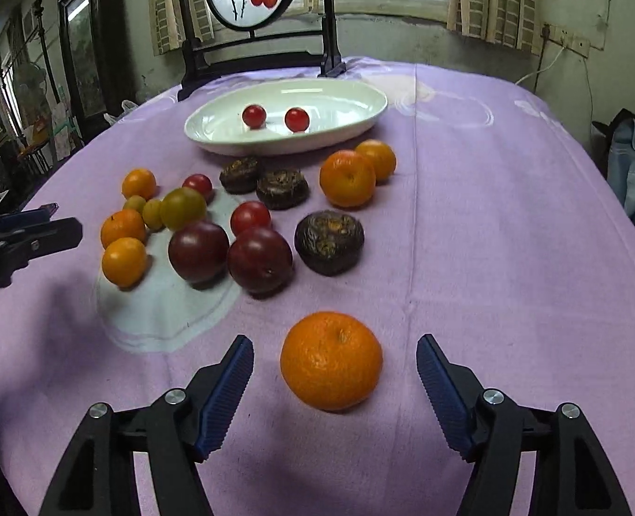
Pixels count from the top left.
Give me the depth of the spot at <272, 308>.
16.9cm.

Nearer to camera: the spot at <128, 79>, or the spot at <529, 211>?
The spot at <529, 211>.

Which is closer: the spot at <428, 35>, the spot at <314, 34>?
The spot at <314, 34>.

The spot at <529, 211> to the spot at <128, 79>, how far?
192.1cm.

